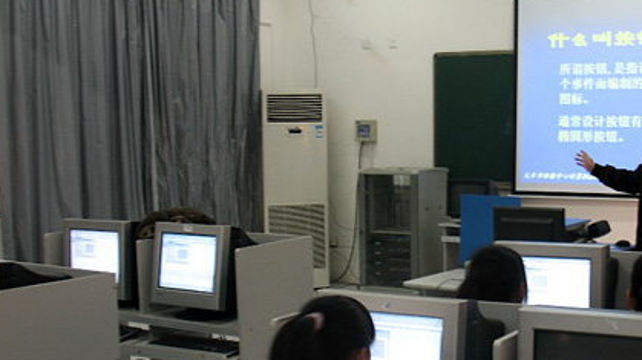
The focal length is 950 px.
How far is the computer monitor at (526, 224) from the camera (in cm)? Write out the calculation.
Edge pixels: (493, 223), (566, 225)
True size: about 37.9 cm
Size in the image = sqrt((566 - 493)^2 + (225 - 223)^2) = 73 px
Distance from the camera = focal length * true size / size in the image = 950 * 37.9 / 73 = 493.2 cm
